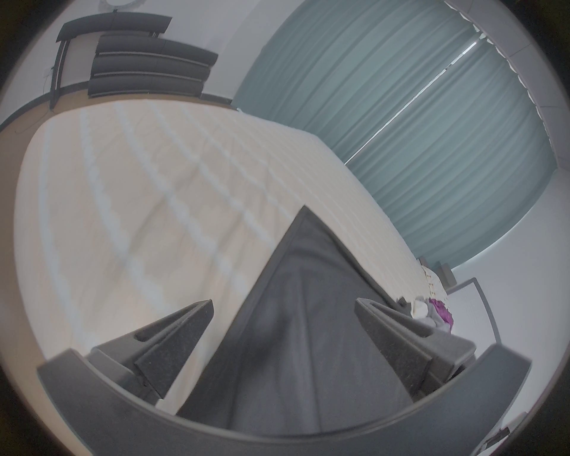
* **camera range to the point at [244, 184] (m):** 0.259
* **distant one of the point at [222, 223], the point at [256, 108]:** point at [256, 108]
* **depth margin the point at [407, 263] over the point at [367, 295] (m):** 0.458
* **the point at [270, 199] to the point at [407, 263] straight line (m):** 0.937
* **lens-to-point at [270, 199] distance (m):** 0.277
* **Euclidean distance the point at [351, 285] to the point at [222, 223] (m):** 0.261
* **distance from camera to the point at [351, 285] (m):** 0.281
